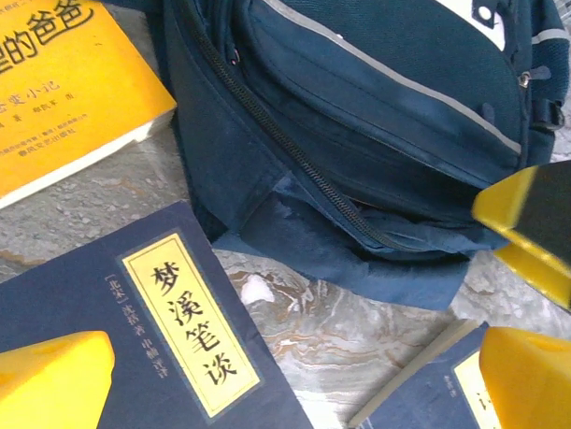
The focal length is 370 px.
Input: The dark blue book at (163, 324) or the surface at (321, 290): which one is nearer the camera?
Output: The dark blue book at (163, 324)
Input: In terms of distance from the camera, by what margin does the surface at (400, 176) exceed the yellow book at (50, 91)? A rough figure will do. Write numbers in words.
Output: Five centimetres
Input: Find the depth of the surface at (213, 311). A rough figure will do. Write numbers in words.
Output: Nineteen centimetres
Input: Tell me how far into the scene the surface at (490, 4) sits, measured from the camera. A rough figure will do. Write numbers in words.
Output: Thirty-two centimetres
